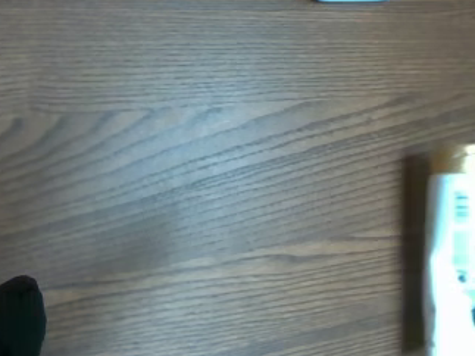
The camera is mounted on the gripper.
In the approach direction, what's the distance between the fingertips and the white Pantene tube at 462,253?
Roughly 23.5 cm.
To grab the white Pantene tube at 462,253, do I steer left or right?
Right.
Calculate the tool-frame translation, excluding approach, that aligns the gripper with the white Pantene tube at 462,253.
Right by 14.3 cm and down by 18.4 cm.
